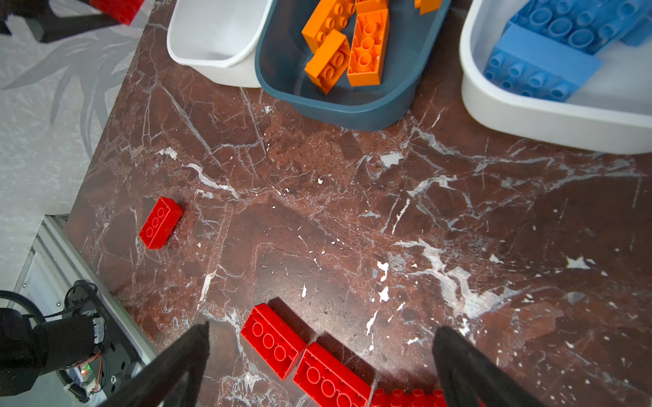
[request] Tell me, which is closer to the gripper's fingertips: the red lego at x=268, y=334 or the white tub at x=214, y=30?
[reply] red lego
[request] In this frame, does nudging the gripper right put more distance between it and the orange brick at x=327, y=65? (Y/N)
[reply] N
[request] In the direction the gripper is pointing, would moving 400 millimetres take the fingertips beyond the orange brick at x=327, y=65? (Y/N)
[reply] Y
